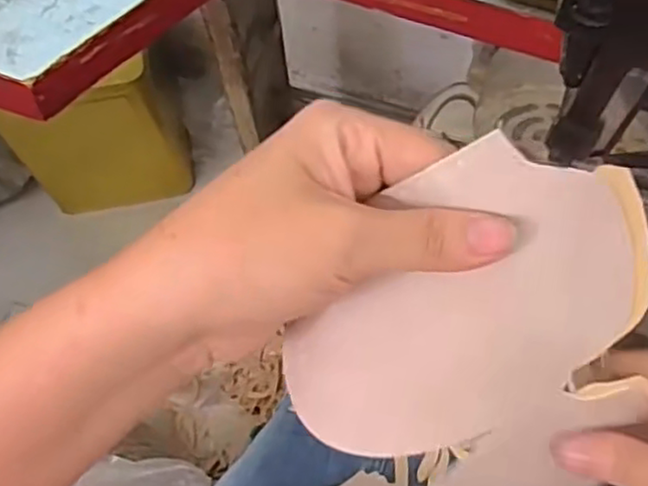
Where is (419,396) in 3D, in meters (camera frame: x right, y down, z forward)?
(0.031, 0.049, 0.217)

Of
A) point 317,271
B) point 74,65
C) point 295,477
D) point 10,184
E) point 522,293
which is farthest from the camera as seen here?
point 10,184

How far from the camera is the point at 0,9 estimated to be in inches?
16.83

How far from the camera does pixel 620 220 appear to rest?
0.205 m

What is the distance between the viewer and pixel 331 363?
0.233m

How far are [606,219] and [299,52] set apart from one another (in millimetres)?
985

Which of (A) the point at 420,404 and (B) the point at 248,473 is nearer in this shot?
(A) the point at 420,404

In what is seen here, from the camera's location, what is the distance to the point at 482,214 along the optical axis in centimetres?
20.4

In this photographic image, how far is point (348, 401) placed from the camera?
231mm

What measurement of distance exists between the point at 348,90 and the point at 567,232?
3.188ft

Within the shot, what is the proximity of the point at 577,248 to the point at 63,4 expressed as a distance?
359 millimetres

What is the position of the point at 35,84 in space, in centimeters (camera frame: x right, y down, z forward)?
(-17.2, -9.5, 41.3)

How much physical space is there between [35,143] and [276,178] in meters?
0.924

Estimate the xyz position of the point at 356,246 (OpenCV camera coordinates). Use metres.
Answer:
(0.009, 0.001, 0.190)

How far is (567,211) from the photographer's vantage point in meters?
0.203

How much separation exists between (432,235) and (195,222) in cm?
6.8

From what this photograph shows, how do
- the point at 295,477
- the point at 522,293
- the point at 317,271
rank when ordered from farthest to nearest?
1. the point at 295,477
2. the point at 522,293
3. the point at 317,271

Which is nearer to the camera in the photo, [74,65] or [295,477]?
[74,65]

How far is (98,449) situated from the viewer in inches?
9.22

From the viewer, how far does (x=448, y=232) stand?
0.656ft

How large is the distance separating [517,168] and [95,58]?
0.318 m

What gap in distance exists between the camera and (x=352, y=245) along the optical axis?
18.9 cm
